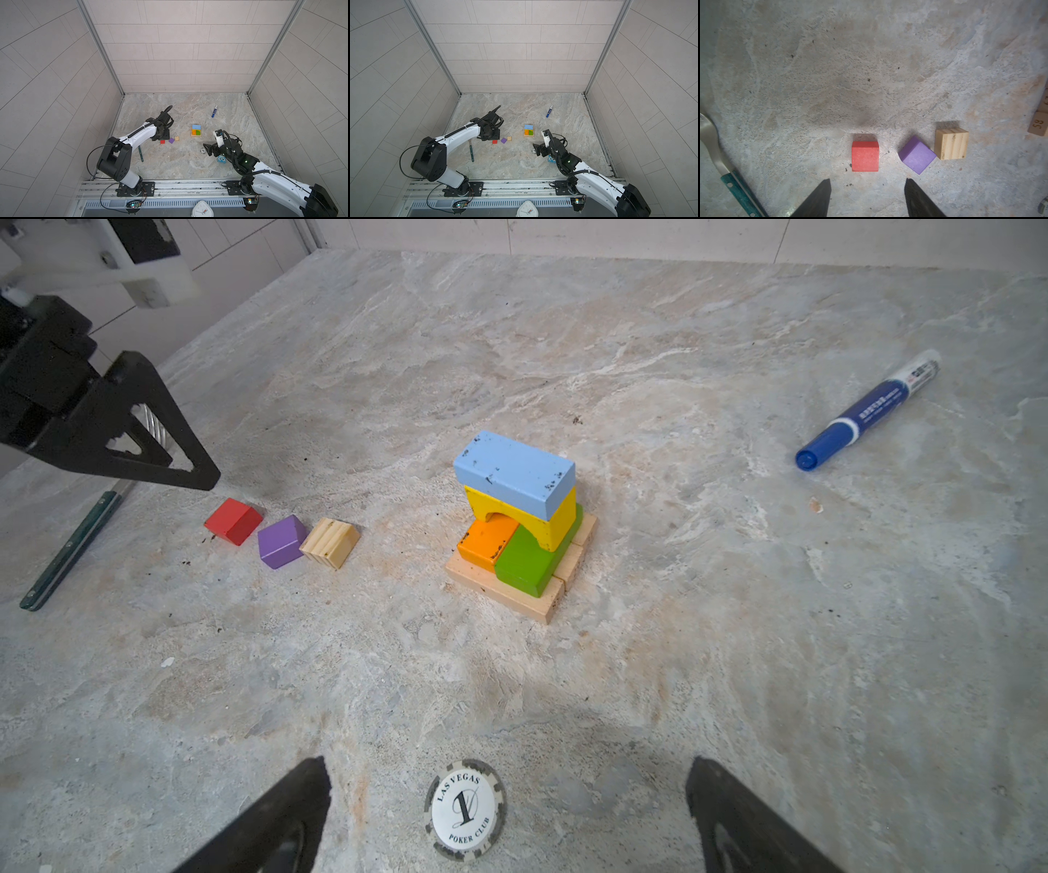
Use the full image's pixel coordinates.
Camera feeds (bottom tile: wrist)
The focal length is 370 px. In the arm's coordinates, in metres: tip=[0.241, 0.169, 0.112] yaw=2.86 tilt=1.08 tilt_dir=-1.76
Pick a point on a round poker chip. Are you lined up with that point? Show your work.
Round poker chip: at (464, 809)
Where the gripper would land if lowered straight down: (536, 810)
Offset right in the image ~ -0.035 m
Offset up in the image ~ 0.001 m
Image right, in the arm's axes = (cos(yaw), sin(yaw)) = (cos(2.86), sin(2.86)) = (-0.961, 0.278)
Image up, in the arm's axes = (-sin(yaw), cos(yaw)) = (-0.278, -0.961)
Move = offset right * image right + offset up * image up = -0.035 * (-0.961, 0.278) + 0.001 * (-0.278, -0.961) = (0.033, -0.011) m
Goal = tip + move = (0.241, 0.169) + (0.033, -0.011) = (0.274, 0.158) m
Length of the move = sqrt(0.033**2 + (-0.011)**2) = 0.035 m
Lined up (within 0.02 m)? 0.035 >= 0.02, so no
